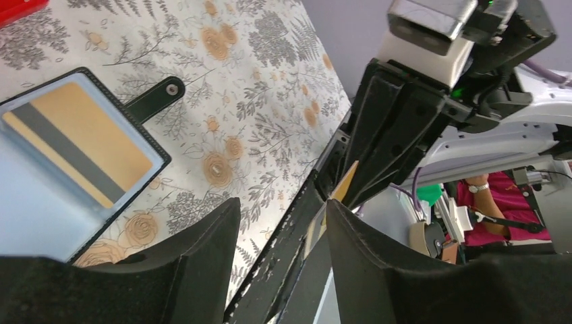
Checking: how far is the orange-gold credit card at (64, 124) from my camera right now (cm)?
~20.3 cm
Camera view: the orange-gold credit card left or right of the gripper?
left
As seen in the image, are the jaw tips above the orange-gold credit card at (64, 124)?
no
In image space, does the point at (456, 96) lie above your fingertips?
yes
